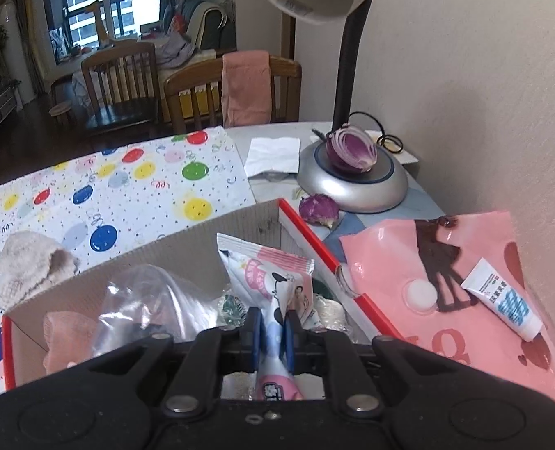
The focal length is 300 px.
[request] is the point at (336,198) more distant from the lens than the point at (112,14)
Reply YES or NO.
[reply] NO
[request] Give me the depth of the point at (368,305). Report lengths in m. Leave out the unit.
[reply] 0.196
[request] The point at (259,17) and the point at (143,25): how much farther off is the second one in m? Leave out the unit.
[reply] 1.841
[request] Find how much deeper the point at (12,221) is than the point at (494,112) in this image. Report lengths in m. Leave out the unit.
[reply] 0.069
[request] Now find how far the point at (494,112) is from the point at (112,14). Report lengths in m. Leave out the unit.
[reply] 4.912
